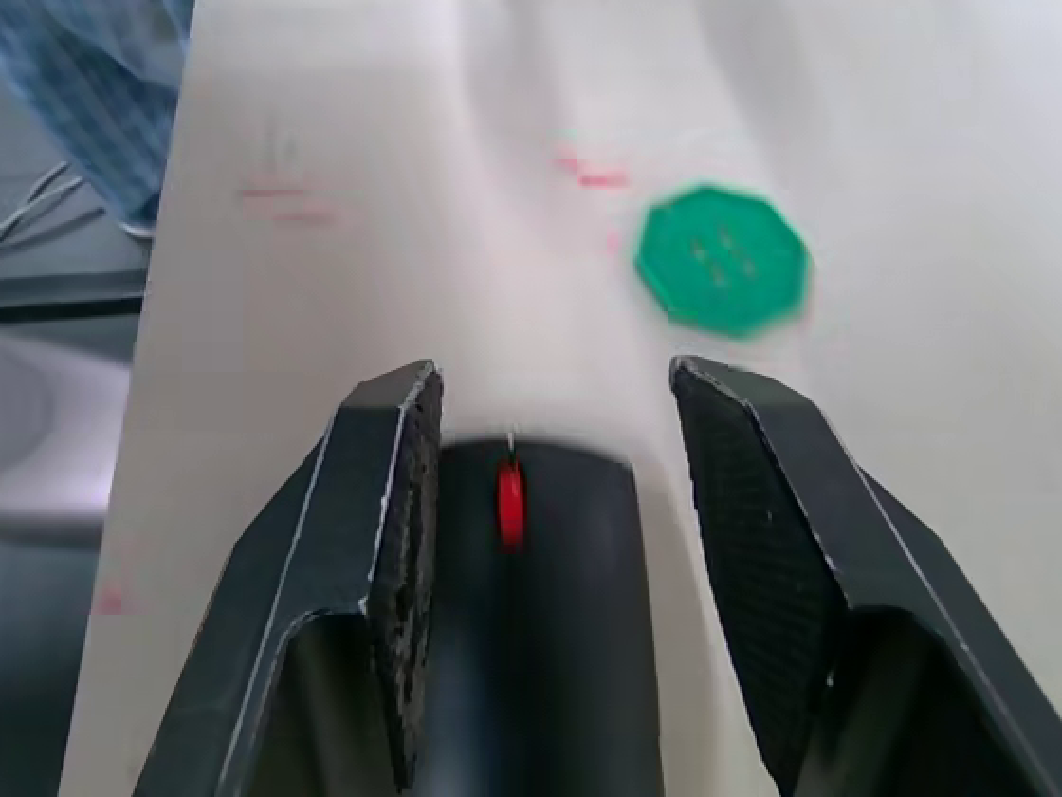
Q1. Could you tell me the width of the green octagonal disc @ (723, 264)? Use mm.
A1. 47 mm

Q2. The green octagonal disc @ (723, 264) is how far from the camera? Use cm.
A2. 21.1 cm

